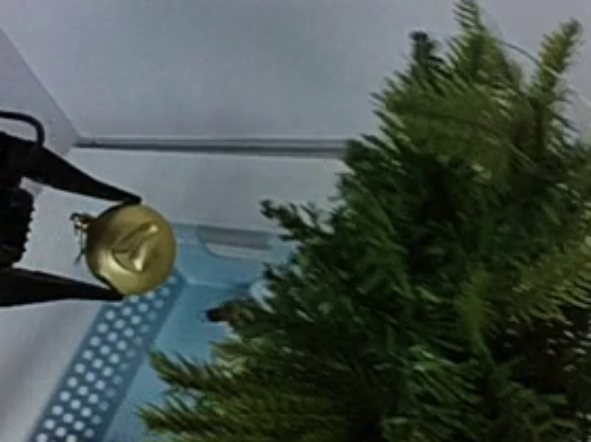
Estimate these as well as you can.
Input: Which side of the frame, left or right, holds the tree?
A: left
B: right
Output: B
Input: If I want to set a napkin beside the tree on the side facing the gold ball, which side of the tree is that in the image, left or right?
A: right
B: left
Output: B
Input: If only the left half of the picture were blacked out, would the gold ball be mostly blacked out too?
A: yes
B: no
Output: A
Input: Imagine walking toward the camera from a point far beyond both objects along its line of sight. Which would you reach first, the gold ball or the tree?
A: the tree
B: the gold ball
Output: B
Input: Suppose a person claims the tree is farther from the lens than the gold ball. Is that person wrong or right?
A: right
B: wrong
Output: B
Input: Turn the image upside down: which of the tree or the gold ball would now appear higher?
A: the tree
B: the gold ball
Output: A
